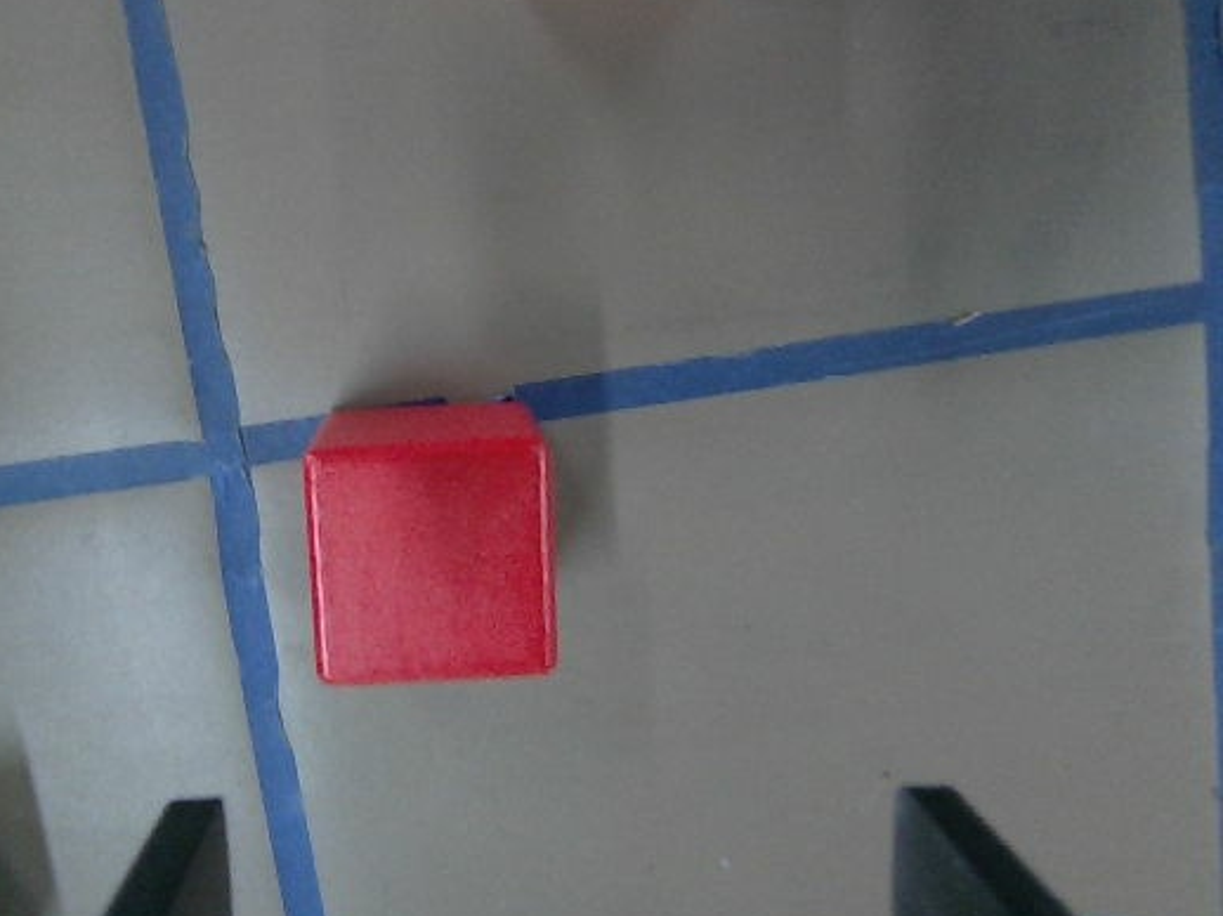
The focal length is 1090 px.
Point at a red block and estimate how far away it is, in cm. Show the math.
Location: (428, 501)
Opposite edges: (311, 550), (553, 535)
Apparent size = √((553 - 311)² + (550 - 535)²) = 242 px
Real size ≈ 4.8 cm
Distance from the camera = focal length · real size / apparent size = 1090 · 4.8 / 242 = 21.6 cm
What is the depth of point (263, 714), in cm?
27.3
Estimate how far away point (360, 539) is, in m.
0.22
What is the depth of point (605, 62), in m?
0.25
